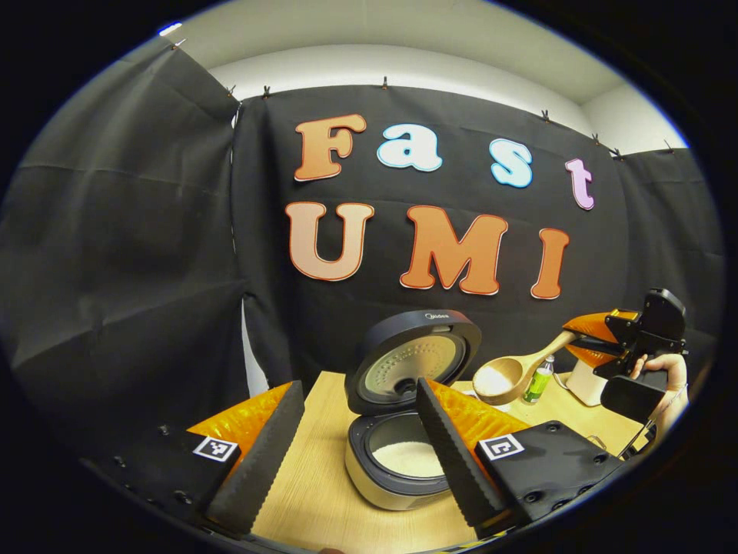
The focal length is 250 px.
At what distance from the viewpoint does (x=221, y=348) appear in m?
0.767

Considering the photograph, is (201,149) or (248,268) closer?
(201,149)

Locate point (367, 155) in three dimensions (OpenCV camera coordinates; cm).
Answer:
(-0.1, -50.7, 80.0)

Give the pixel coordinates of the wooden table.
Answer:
[316,499]

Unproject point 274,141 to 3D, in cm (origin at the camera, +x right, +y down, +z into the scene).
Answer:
(-37.6, -63.3, 81.4)

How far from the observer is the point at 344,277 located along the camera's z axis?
87.4 cm

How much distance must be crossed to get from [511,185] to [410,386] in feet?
2.794

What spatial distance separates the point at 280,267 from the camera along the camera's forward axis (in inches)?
37.44

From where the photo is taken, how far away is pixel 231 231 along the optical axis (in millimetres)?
867

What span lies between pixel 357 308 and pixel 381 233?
1.044 feet

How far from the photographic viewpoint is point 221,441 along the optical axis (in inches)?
2.43

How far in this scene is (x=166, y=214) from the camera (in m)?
0.515

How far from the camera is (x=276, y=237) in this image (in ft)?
3.030

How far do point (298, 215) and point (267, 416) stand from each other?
2.831 ft

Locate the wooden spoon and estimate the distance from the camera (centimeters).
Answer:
[516,372], 26.9 centimeters

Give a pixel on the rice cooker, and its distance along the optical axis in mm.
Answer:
[401,454], 369 mm

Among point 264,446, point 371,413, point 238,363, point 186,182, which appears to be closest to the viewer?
point 264,446

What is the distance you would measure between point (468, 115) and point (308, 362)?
139.8 centimetres

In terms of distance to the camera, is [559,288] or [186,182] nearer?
[186,182]

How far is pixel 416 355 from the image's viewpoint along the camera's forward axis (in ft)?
1.204
